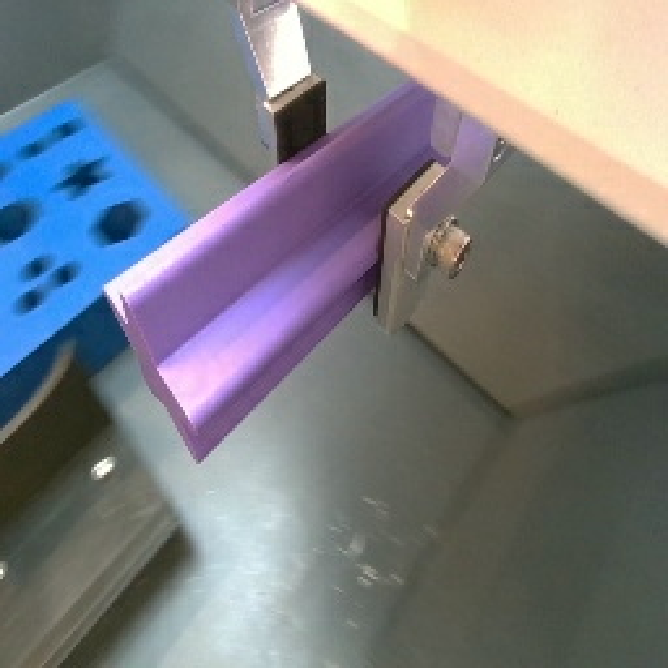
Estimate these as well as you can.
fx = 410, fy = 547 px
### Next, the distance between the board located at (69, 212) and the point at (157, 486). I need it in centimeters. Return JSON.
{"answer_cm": 20.3}

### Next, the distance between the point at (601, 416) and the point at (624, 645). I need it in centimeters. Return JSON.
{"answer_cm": 11.2}

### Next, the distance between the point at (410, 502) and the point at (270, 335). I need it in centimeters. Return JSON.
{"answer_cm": 20.8}

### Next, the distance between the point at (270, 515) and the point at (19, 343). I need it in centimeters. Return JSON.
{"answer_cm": 20.1}

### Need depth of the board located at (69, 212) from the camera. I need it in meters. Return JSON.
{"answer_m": 0.351}

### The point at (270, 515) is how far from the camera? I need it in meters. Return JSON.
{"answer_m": 0.278}

